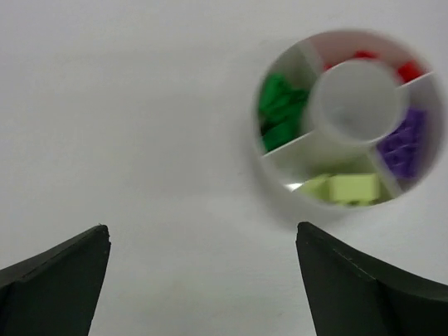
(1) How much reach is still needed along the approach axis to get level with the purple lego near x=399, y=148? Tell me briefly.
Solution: That'd be 10.2 centimetres.
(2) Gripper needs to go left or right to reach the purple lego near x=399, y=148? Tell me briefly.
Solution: The answer is right.
